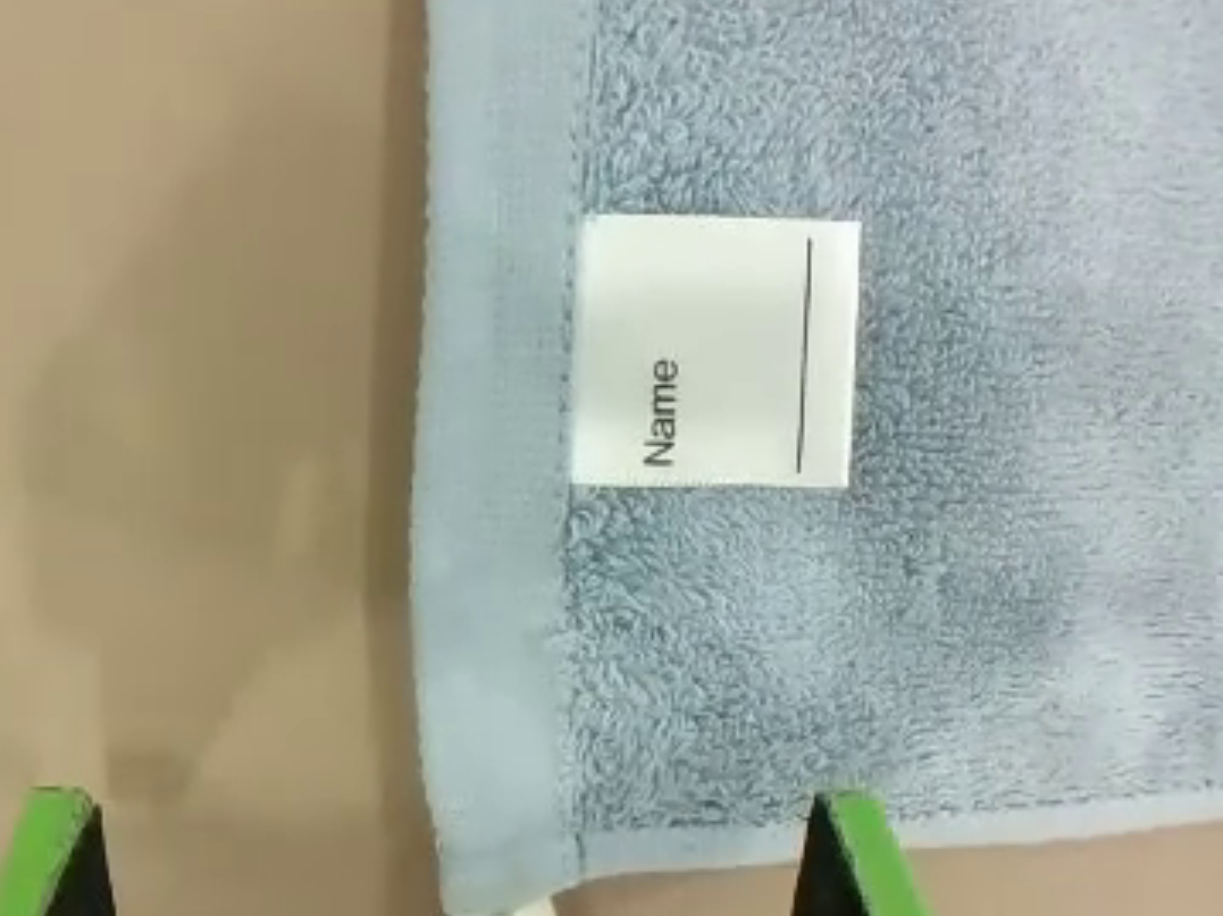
true width of the white name label near (720, 345) (millimeters): 34
the white name label near (720, 345) camera depth (millimeters): 140
